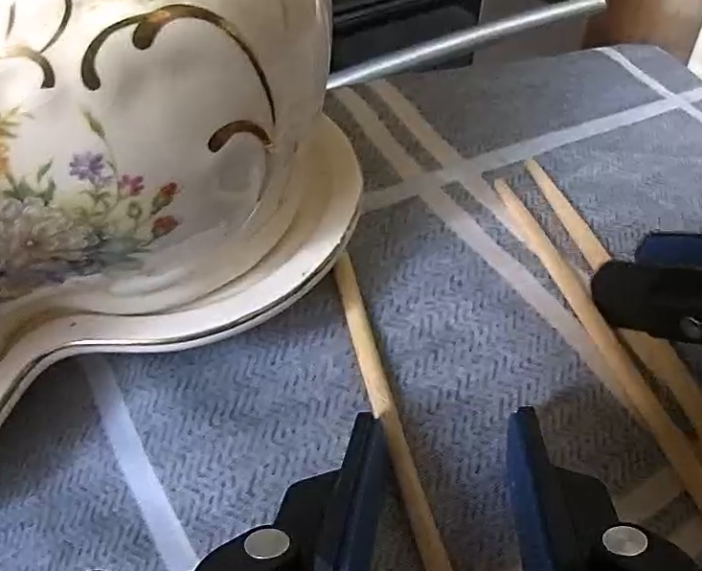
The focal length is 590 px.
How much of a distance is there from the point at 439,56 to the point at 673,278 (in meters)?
0.378

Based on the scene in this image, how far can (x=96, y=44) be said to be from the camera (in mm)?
72

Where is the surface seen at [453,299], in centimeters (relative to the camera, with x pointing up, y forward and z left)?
(-0.4, 15.5, -2.7)

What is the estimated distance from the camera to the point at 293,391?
0.139m

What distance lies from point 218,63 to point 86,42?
0.069 ft

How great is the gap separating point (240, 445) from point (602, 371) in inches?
3.57

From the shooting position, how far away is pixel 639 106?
0.704 ft

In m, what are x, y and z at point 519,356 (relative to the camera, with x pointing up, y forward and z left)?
(-0.018, 0.143, -0.042)

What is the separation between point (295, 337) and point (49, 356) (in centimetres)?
6.1

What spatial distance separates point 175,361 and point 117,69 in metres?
0.085

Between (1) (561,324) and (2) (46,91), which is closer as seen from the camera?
(2) (46,91)

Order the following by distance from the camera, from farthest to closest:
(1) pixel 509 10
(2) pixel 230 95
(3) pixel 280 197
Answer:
(1) pixel 509 10, (3) pixel 280 197, (2) pixel 230 95

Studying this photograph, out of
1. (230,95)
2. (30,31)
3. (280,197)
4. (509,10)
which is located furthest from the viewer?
(509,10)

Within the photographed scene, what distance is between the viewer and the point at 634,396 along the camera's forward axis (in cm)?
13.4

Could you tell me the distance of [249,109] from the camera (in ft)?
0.304

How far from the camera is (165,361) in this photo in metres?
0.143

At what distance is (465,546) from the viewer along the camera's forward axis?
11.4 centimetres

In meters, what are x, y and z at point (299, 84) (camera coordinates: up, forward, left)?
(0.036, 0.102, 0.010)

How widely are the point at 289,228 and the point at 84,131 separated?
0.063 metres

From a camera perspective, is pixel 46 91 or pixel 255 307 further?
pixel 255 307

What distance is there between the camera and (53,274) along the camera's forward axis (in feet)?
0.337

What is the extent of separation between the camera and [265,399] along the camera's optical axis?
0.137 metres

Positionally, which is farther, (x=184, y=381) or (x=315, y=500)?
(x=184, y=381)
